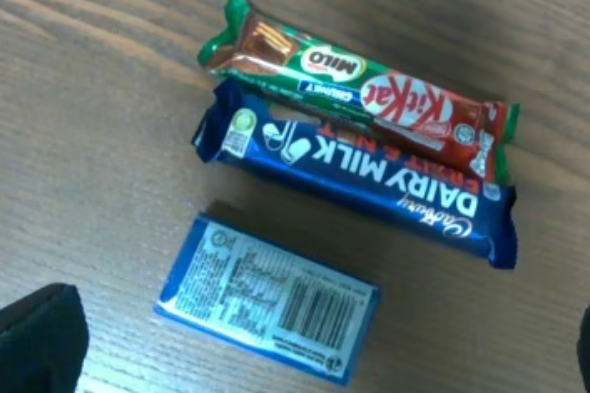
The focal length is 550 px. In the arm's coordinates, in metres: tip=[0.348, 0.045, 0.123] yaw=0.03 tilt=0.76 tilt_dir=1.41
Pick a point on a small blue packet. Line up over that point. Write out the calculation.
Small blue packet: pixel (248, 291)
Where the gripper would land: (272, 298)
Offset right in the image ≈ -0.009 m
Offset up in the image ≈ 0.002 m
Image right, in the arm's axes = (cos(yaw), sin(yaw)) = (cos(0.03), sin(0.03)) = (1.000, 0.030)
Image up, in the arm's axes = (-sin(yaw), cos(yaw)) = (-0.030, 1.000)
Move = offset right · image right + offset up · image up = -0.009 · (1.000, 0.030) + 0.002 · (-0.030, 1.000) = (-0.009, 0.002) m
Target = tip + move = (0.348, 0.045) + (-0.009, 0.002) = (0.339, 0.047) m
Distance to move = √((-0.009)² + 0.002²) = 0.009 m
Lined up before moving (within 0.02 m)? 0.009 < 0.02, so yes
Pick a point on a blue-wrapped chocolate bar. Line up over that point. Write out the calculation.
Blue-wrapped chocolate bar: pixel (333, 163)
Where the gripper would land: (272, 298)
Offset right in the image ≈ 0.024 m
Offset up in the image ≈ 0.053 m
Image right, in the arm's axes = (cos(yaw), sin(yaw)) = (cos(0.03), sin(0.03)) = (1.000, 0.030)
Image up, in the arm's axes = (-sin(yaw), cos(yaw)) = (-0.030, 1.000)
Move = offset right · image right + offset up · image up = 0.024 · (1.000, 0.030) + 0.053 · (-0.030, 1.000) = (0.022, 0.054) m
Target = tip + move = (0.348, 0.045) + (0.022, 0.054) = (0.370, 0.099) m
Distance to move = √(0.022² + 0.054²) = 0.058 m
Lined up before moving (within 0.02 m)? 0.058 ≥ 0.02, so no
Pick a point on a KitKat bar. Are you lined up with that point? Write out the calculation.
KitKat bar: pixel (452, 129)
Where the gripper would land: (272, 298)
Offset right in the image ≈ 0.074 m
Offset up in the image ≈ 0.069 m
Image right, in the arm's axes = (cos(yaw), sin(yaw)) = (cos(0.03), sin(0.03)) = (1.000, 0.030)
Image up, in the arm's axes = (-sin(yaw), cos(yaw)) = (-0.030, 1.000)
Move = offset right · image right + offset up · image up = 0.074 · (1.000, 0.030) + 0.069 · (-0.030, 1.000) = (0.072, 0.071) m
Target = tip + move = (0.348, 0.045) + (0.072, 0.071) = (0.420, 0.116) m
Distance to move = √(0.072² + 0.071²) = 0.101 m
Lined up (within 0.02 m)? 0.101 ≥ 0.02, so no
